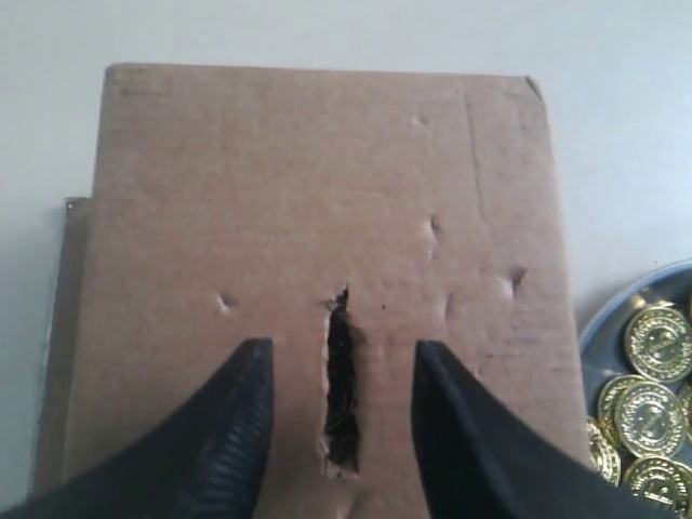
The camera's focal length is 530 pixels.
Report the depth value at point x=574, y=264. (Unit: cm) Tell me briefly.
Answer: Around 26.2 cm.
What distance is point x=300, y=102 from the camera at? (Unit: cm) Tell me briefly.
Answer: Estimated at 15.6 cm.
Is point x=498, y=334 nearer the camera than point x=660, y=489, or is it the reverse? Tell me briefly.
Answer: The closer one is point x=498, y=334.
